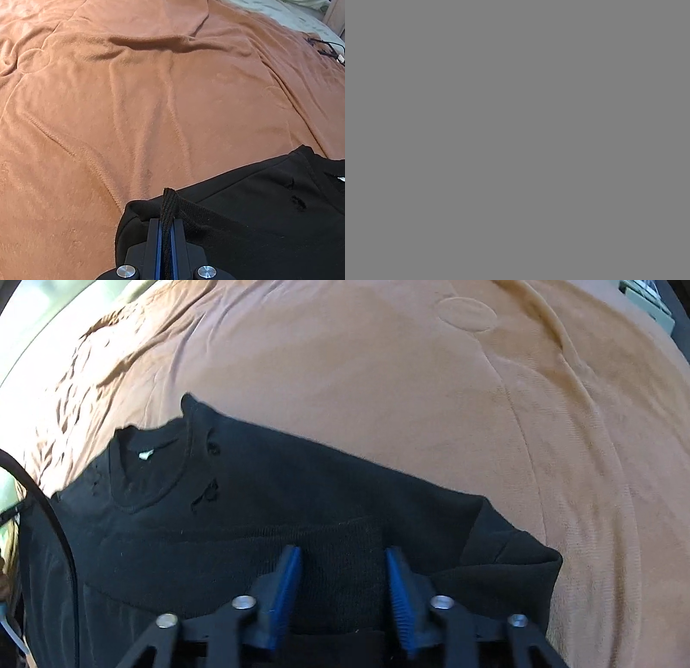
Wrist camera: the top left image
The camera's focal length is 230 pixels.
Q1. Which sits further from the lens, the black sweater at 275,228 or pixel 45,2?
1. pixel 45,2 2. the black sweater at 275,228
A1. 1. pixel 45,2

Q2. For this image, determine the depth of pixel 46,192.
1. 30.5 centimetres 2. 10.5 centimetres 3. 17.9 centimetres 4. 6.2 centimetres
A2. 3. 17.9 centimetres

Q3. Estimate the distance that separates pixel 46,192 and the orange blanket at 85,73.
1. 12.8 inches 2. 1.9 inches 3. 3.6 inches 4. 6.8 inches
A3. 4. 6.8 inches

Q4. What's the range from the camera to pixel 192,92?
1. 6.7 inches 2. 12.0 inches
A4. 2. 12.0 inches

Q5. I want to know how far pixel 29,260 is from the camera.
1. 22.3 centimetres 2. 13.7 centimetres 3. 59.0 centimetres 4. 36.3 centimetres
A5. 2. 13.7 centimetres

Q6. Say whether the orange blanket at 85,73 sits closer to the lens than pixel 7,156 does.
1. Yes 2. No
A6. 2. No

